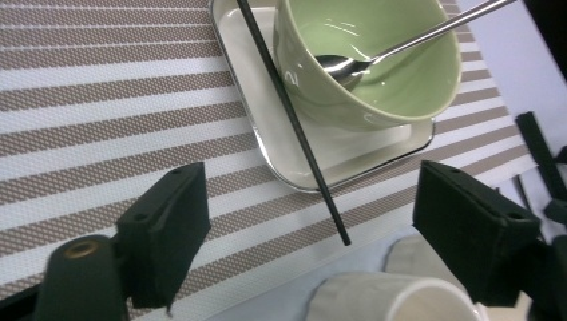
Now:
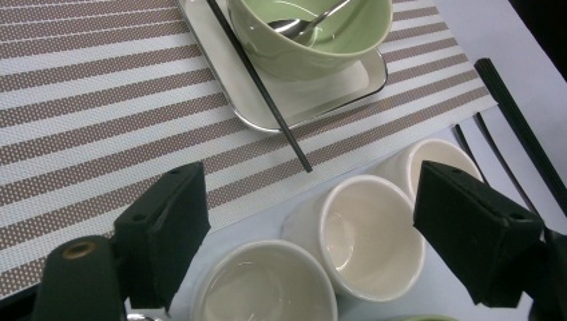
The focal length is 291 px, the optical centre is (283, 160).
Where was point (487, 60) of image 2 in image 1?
[530, 114]
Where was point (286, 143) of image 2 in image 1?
[319, 200]
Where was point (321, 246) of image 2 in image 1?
out of view
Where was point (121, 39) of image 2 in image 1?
[140, 57]
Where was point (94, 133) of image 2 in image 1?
[95, 173]
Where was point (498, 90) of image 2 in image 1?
[538, 150]
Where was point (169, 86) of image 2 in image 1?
[191, 120]
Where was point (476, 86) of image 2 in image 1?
[517, 143]
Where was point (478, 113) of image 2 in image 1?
[517, 174]
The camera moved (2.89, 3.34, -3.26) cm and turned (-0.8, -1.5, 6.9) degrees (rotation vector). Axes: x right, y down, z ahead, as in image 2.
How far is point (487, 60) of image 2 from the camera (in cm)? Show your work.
Match in image 1: (530, 114)
Lens distortion: small
With the camera's turn undone = (530, 114) rotated by (0.8, 1.5, -6.9) degrees = (536, 78)
Shift in x = 536 - 487 = 49 px
Pixels from centre = 536 - 283 = 253 px
Depth = (focal length × move right - pixels from centre × move ahead) / shift = (291 × 2.89 - 253 × (-3.26)) / 49 = (840.99 - (-824.78)) / 49 = 1665.77 / 49 = 34.0 cm
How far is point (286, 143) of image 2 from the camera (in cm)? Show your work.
Match in image 1: (319, 200)
Lens distortion: small
With the camera's turn undone = (319, 200) rotated by (0.8, 1.5, -6.9) degrees = (331, 191)
Shift in y = 191 - 143 = 48 px
Pixels from centre = 191 - 160 = 31 px
Depth = (focal length × move down - pixels from centre × move ahead) / shift = (291 × 3.34 - 31 × (-3.26)) / 48 = (971.94 - (-101.06)) / 48 = 1073 / 48 = 22.4 cm
